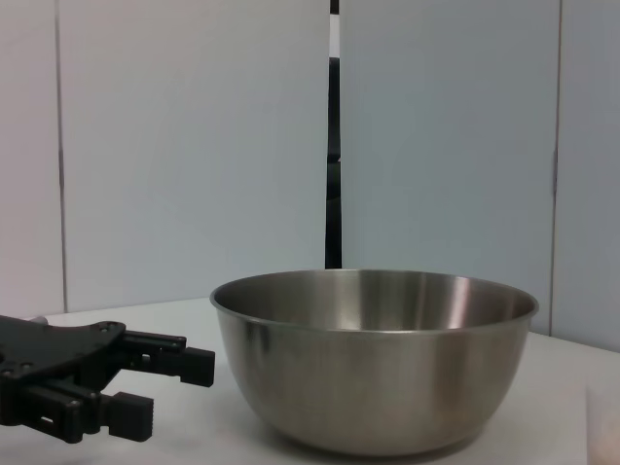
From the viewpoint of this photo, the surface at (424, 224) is 821 mm away.
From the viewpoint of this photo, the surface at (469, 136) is 743 mm away.
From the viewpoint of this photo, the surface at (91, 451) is 370 mm away.
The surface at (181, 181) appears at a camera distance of 854 mm.
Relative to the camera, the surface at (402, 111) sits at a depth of 834 mm.
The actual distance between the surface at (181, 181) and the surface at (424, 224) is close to 353 mm.
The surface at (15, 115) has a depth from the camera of 730 mm.
